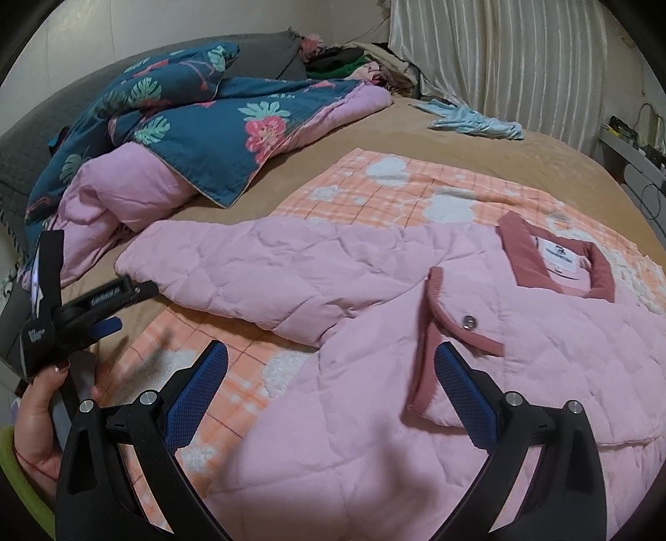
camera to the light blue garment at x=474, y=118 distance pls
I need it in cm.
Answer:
78.3 cm
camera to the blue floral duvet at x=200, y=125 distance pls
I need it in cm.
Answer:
44.9 cm
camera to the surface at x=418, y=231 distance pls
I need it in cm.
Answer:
32.3 cm
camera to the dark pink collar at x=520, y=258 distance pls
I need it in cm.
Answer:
26.5 cm
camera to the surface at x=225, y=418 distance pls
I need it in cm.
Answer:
19.2 cm
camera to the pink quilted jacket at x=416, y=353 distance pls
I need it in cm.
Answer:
19.8 cm
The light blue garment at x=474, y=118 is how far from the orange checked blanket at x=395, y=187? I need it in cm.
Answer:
73.0 cm
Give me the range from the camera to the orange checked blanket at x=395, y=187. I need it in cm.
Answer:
46.5 cm
